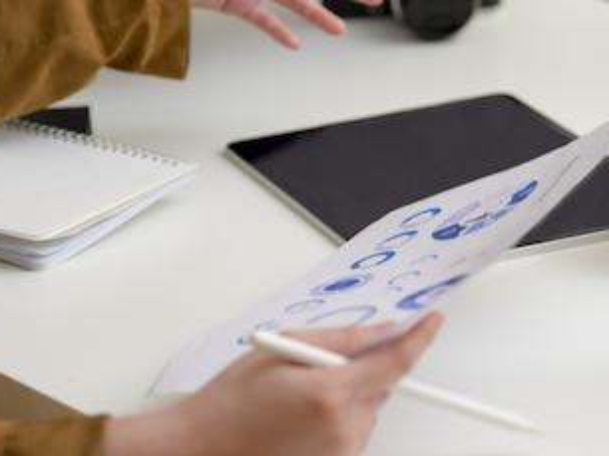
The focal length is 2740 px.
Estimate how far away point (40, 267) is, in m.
1.664
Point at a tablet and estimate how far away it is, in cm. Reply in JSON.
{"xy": [442, 162], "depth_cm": 180.4}
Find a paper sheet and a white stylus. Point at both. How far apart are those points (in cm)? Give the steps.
Paper sheet: at (408, 255), depth: about 148.7 cm
White stylus: at (399, 387), depth: about 137.4 cm
Difference in the image plane: about 6.5 cm
Depth difference = 148.7 - 137.4 = 11.3 cm
Straight-line distance = sqrt(difference in the image plane^2 + depth difference^2) = sqrt(6.5^2 + 11.3^2) = 13.0 cm
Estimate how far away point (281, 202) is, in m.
1.761
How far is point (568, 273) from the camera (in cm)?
163.0
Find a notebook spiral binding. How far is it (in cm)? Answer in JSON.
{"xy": [84, 140], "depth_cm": 181.3}
